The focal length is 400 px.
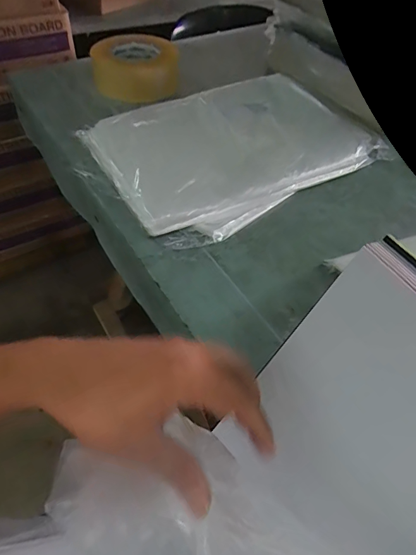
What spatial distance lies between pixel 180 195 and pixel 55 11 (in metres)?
0.969

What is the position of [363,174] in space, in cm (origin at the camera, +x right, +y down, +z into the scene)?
(21.3, -14.0, 54.5)

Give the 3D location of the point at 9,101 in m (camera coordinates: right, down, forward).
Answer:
(-0.542, -0.480, 1.088)

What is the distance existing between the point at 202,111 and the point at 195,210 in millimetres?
215

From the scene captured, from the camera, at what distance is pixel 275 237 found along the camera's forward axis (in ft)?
1.493

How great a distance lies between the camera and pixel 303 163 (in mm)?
519

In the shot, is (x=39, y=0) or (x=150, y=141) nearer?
(x=150, y=141)

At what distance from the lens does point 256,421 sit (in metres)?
0.225

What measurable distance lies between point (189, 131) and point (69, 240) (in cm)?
103.5

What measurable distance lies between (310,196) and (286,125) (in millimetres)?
130

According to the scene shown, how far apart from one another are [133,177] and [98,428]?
33.2cm

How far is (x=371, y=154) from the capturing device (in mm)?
558

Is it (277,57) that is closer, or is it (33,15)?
(277,57)

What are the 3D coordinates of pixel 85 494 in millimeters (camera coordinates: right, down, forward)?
(-82, 145, 267)

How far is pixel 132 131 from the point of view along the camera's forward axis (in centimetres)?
54.4

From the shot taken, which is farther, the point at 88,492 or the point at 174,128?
the point at 174,128

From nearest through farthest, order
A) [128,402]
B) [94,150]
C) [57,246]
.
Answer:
[128,402]
[94,150]
[57,246]

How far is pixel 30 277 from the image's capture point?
1.501m

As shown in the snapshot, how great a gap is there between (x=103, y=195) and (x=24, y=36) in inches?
36.14

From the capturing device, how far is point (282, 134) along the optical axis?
55.1cm

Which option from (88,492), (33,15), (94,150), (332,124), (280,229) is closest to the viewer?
(88,492)

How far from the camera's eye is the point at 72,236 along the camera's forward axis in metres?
1.449

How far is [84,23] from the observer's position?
4.247 ft
